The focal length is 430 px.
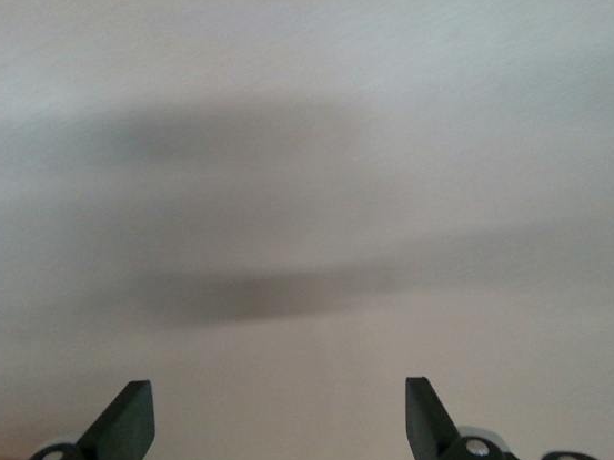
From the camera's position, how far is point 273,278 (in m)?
0.260

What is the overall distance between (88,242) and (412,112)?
0.201 m

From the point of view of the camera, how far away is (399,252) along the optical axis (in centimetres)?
25.4

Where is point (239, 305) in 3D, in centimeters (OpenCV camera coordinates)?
(-4.2, 4.7, 26.5)

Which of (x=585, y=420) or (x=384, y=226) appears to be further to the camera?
(x=585, y=420)

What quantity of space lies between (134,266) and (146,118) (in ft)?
0.290

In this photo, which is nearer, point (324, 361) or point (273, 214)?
point (273, 214)

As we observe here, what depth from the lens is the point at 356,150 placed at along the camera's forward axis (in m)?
0.237

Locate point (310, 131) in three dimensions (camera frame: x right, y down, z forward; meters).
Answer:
(0.002, -0.054, 0.234)

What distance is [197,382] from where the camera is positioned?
282 mm

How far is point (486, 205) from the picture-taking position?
9.64 inches

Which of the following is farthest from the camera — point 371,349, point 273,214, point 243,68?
point 371,349

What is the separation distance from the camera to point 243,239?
0.253 m

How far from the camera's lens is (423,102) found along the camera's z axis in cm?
22.9

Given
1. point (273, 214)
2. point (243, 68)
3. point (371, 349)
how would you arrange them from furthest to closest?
point (371, 349) → point (273, 214) → point (243, 68)

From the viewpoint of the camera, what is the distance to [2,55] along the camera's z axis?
225 mm

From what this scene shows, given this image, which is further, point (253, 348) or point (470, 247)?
point (253, 348)

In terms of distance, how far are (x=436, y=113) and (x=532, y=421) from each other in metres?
0.218

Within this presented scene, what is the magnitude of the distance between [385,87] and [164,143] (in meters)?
0.124

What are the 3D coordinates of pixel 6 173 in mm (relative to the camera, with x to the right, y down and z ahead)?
(-172, -32, 243)

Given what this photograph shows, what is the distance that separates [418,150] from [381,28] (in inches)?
2.61

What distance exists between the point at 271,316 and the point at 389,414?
106 mm

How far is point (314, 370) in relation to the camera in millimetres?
279
